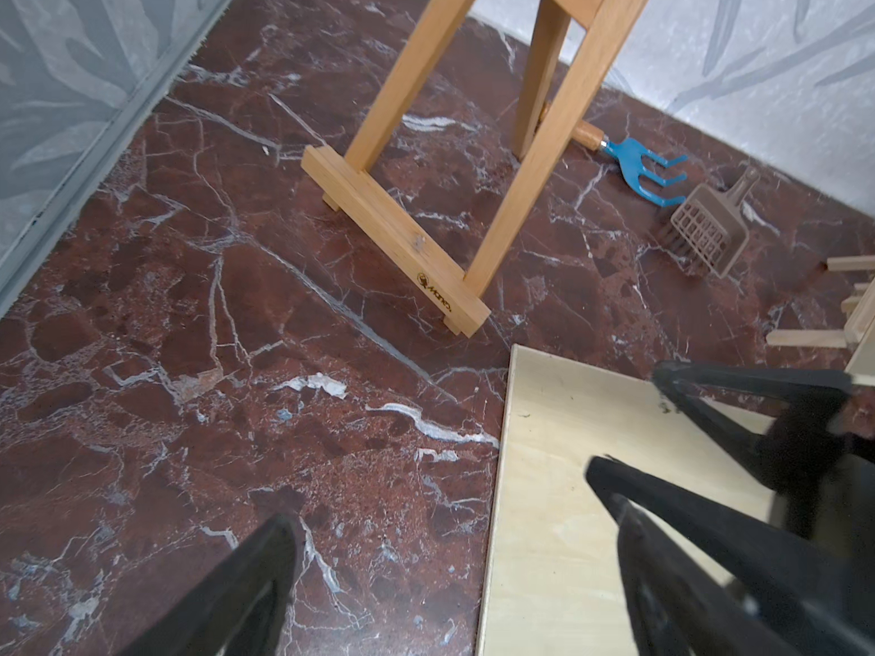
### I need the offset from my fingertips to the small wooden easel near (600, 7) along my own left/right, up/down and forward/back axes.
8 cm right, 14 cm up and 19 cm forward to reach the small wooden easel near (600, 7).

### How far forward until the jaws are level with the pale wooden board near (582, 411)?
I'd say 21 cm.

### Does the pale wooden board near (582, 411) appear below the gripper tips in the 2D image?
No.

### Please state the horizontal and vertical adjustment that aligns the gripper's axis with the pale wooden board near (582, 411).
The alignment correction needed for the pale wooden board near (582, 411) in the gripper frame is 12 cm right and 14 cm down.

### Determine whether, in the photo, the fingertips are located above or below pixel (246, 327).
The fingertips appear below pixel (246, 327) in the photo.

